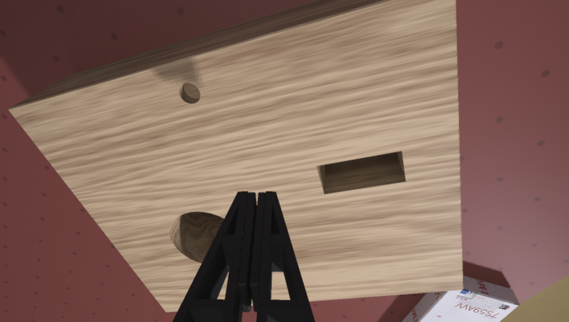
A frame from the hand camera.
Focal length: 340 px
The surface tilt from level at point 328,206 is 0°.
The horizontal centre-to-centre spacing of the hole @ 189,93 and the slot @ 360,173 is 7.2 centimetres.
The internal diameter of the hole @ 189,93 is 0.8 centimetres.
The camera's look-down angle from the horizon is 56°.
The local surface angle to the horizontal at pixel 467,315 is 0°.
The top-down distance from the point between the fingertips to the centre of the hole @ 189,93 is 4.0 centimetres.
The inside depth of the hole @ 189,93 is 0.5 centimetres.
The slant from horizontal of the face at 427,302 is 90°.
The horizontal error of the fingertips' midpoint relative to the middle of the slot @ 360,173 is 3.6 centimetres.
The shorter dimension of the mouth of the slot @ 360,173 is 1.4 centimetres.
